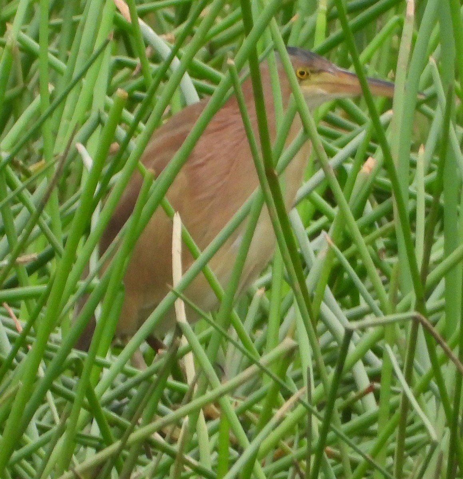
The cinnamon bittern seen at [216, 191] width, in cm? 9.3
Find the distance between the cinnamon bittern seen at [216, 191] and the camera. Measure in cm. 80.1
